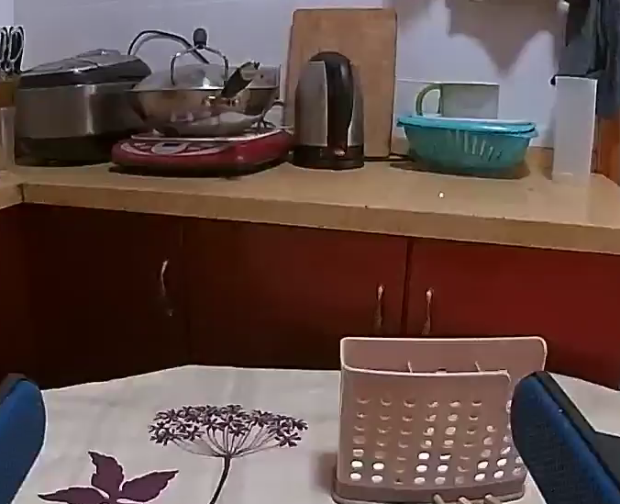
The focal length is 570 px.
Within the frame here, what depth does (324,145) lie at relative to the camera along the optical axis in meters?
1.074

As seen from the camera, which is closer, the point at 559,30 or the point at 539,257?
the point at 539,257

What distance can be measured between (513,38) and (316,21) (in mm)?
464

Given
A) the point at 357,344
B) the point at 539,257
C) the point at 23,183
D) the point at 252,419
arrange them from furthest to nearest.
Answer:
the point at 23,183 > the point at 539,257 > the point at 252,419 > the point at 357,344

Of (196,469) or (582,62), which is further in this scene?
(582,62)

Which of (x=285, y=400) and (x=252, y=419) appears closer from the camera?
(x=252, y=419)

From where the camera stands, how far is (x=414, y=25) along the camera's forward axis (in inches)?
48.25

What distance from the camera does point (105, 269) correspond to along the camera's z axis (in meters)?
0.957

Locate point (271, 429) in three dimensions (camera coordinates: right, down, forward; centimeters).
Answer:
(-4.0, 19.1, 58.7)

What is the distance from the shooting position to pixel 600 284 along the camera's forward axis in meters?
0.739

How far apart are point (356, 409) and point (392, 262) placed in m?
0.398

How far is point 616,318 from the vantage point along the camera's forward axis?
0.747 meters

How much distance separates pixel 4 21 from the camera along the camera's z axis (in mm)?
1455

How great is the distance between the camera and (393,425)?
442 millimetres

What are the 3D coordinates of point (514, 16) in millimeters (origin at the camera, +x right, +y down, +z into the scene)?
(478, -533, 1157)

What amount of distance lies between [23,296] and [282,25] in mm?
864

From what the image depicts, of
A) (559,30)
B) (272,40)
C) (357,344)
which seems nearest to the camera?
(357,344)

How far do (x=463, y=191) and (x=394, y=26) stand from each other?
0.513 meters

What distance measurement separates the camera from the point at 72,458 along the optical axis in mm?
506

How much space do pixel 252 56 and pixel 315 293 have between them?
0.744 metres

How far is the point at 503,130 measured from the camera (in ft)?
3.222

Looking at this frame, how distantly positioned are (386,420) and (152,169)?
2.363 ft

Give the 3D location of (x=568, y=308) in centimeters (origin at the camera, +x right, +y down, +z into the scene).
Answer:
(37.7, 8.6, 76.3)
